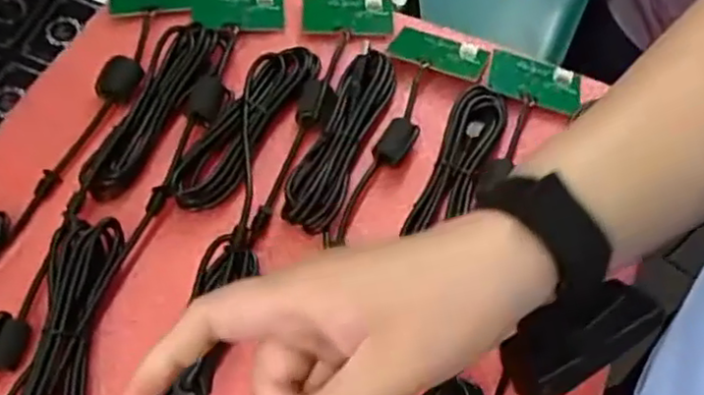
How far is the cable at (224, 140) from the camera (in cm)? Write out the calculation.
Edges: (304, 47), (183, 209)
True size: about 13.7 cm
Size in pixels = sqrt((304 - 183)^2 + (209 - 47)^2) = 202 px
Focal length: about 660 px
Distance from the camera = focal length * true size / size in pixels = 660 * 13.7 / 202 = 44.8 cm
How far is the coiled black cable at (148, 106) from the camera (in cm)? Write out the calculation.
Edges: (203, 25), (95, 199)
True size: about 14.2 cm
Size in pixels = sqrt((203 - 95)^2 + (199 - 25)^2) = 205 px
Distance from the camera = focal length * true size / size in pixels = 660 * 14.2 / 205 = 45.7 cm
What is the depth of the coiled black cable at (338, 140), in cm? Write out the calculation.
Edges: (383, 53), (297, 226)
True size: about 13.1 cm
Size in pixels = sqrt((383 - 297)^2 + (226 - 53)^2) = 193 px
Distance from the camera = focal length * true size / size in pixels = 660 * 13.1 / 193 = 44.8 cm
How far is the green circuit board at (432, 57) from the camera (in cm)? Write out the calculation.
Edges: (391, 41), (485, 67)
True size: about 7.2 cm
Size in pixels = sqrt((485 - 391)^2 + (67 - 41)^2) = 98 px
Distance from the camera = focal length * true size / size in pixels = 660 * 7.2 / 98 = 48.5 cm
